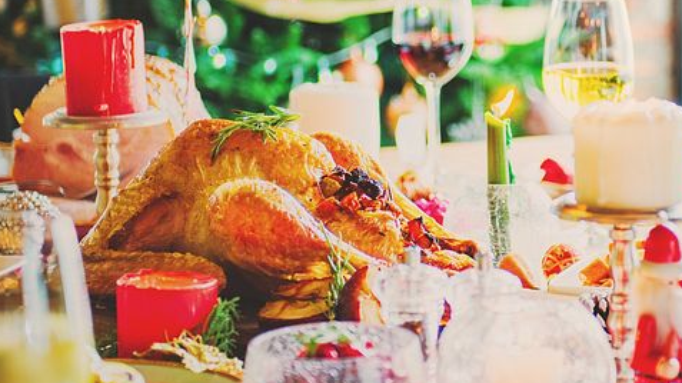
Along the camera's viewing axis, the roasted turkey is 1.9 m out.
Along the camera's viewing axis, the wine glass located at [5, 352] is 1.4 m out.
